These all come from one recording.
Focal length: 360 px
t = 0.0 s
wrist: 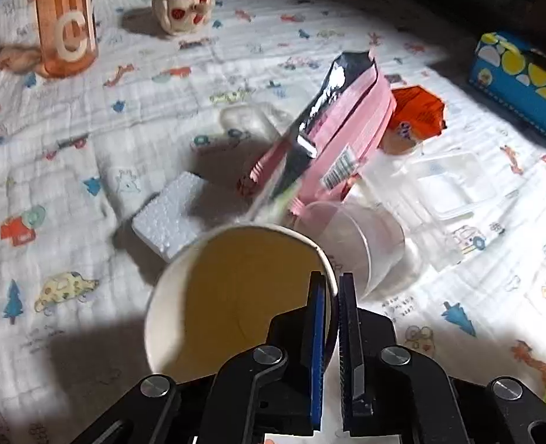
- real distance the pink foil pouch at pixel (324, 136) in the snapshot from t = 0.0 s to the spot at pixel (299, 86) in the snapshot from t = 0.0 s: 195 mm.
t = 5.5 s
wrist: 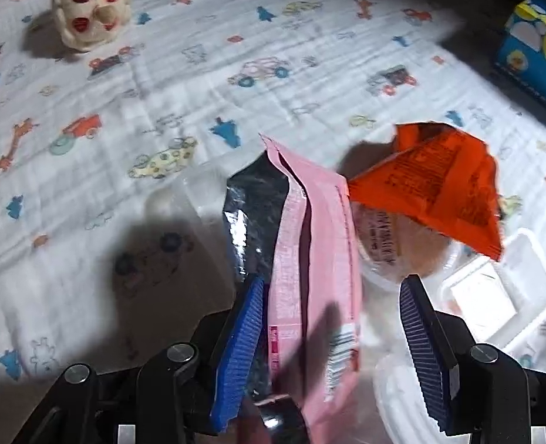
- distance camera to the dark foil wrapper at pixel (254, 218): 126 mm.
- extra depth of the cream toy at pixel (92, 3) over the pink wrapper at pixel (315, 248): 117 mm.
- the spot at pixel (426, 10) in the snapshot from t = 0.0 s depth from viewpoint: 662 mm.
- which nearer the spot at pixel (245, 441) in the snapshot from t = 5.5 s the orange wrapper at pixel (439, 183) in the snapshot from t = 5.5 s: The spot at pixel (245, 441) in the snapshot from t = 5.5 s.
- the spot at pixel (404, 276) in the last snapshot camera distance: 181 mm.
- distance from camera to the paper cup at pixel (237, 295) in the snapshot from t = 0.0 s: 154 mm.
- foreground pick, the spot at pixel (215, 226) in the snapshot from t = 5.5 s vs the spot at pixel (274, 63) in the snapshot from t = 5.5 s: The spot at pixel (215, 226) in the snapshot from t = 5.5 s.
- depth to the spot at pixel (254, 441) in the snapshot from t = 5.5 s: 98 mm.
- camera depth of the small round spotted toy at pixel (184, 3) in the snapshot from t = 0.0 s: 387 mm.
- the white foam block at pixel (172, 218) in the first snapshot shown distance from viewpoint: 224 mm.
